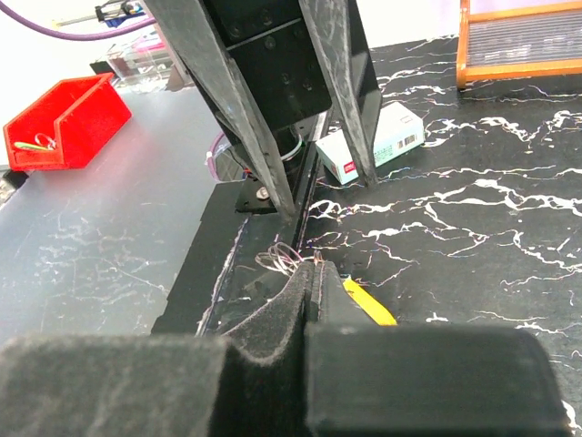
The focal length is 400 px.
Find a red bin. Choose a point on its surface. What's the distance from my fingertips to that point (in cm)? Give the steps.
Where the fingertips would meet: at (315, 269), depth ≈ 14.9 cm
Red bin: at (64, 119), depth ≈ 58.2 cm
Ahead = object depth - fingertip depth = 58.2 - 14.9 = 43.3 cm
Right of the fingertips ≈ -39.8 cm
Down from the fingertips ≈ -17.1 cm
Straight-line distance = sqrt(ahead^2 + right^2 + down^2) = sqrt(43.3^2 + (-39.8)^2 + (-17.1)^2) = 61.2 cm
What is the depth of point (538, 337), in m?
0.28
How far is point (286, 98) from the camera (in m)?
0.20
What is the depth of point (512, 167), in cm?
40.3
